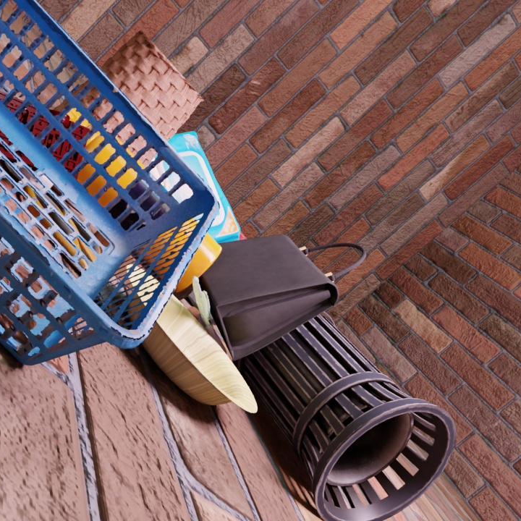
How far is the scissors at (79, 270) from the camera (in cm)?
63.3
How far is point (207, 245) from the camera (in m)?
0.723
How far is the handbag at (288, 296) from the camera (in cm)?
80.0
